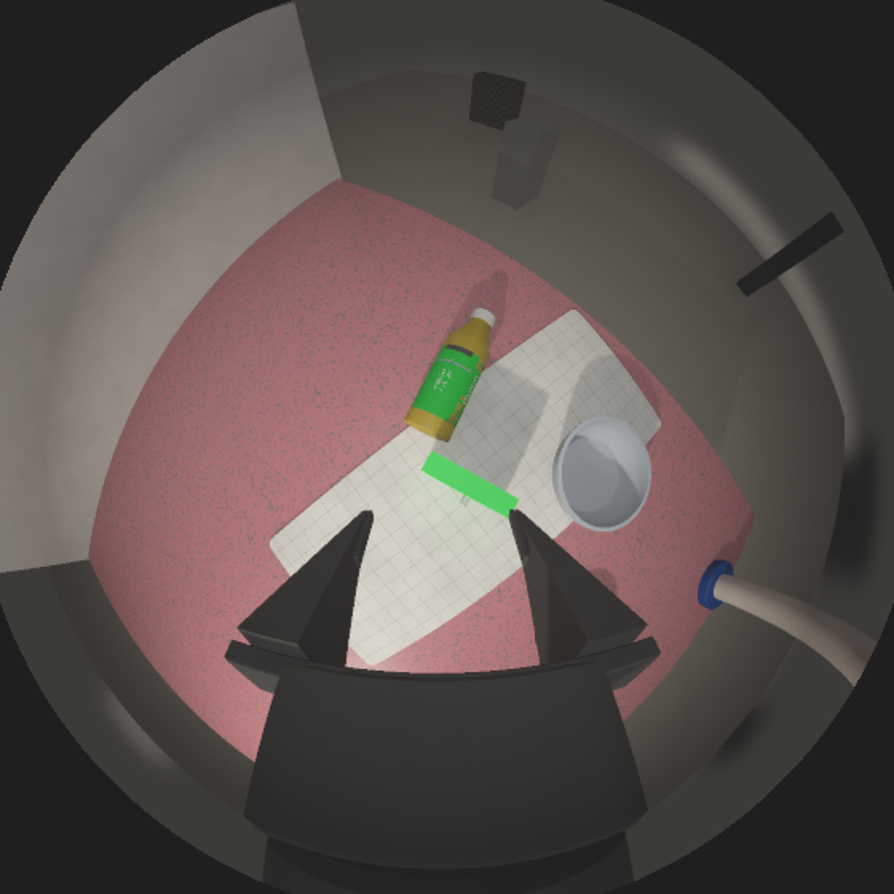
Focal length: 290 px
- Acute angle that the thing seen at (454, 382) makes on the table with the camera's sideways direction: 65°
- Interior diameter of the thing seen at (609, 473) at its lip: 12.1 centimeters
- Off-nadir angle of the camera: 6°
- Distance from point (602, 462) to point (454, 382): 21.4 centimeters
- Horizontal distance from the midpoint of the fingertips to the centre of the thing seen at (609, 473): 18.8 centimeters
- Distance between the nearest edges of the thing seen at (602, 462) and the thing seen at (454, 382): 11.2 centimeters
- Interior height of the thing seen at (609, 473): 4.5 centimeters
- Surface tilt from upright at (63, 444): 0°
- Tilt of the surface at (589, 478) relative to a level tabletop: 0°
